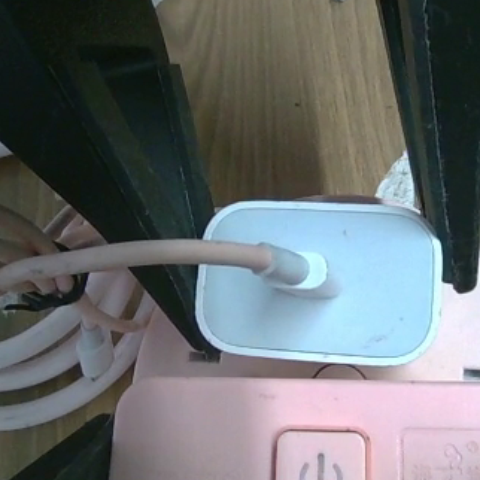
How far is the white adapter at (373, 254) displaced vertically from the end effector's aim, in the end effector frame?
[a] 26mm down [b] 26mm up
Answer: b
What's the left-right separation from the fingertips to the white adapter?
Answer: 9mm to the right
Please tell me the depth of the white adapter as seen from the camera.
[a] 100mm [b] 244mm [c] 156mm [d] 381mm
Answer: a
